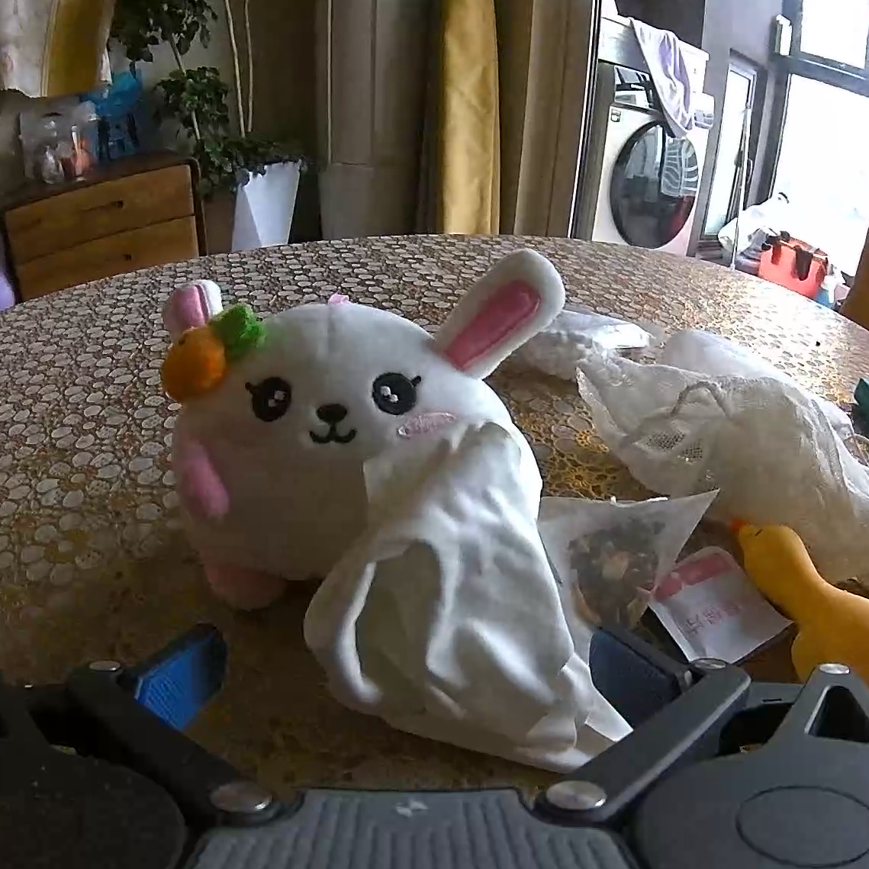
Which side of the plush bunny would you tap to send it away from the middle of the picture, left or right? Right
If you cut the photo in half but wanted to keep the plush bunny, which half would you throw away, right or left? Right
